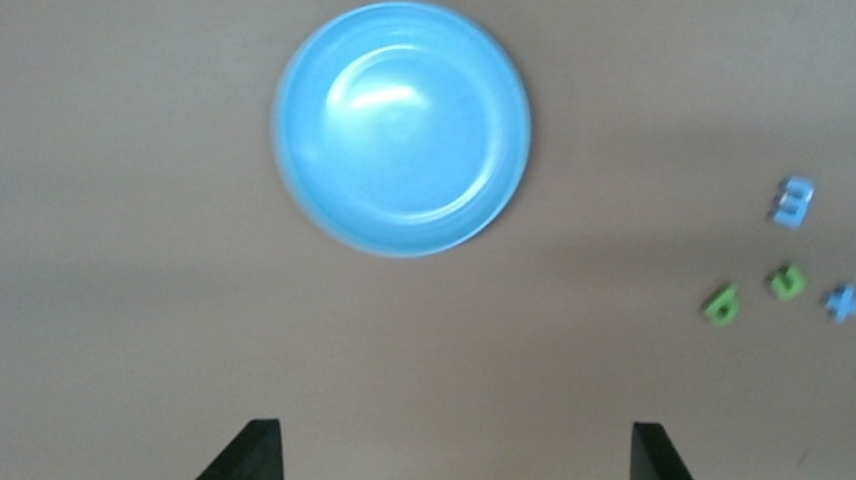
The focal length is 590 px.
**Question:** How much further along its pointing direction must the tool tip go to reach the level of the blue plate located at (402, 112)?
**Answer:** 12.9 inches.

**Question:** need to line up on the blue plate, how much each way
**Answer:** Left: 2.5 inches / up: 5.2 inches.

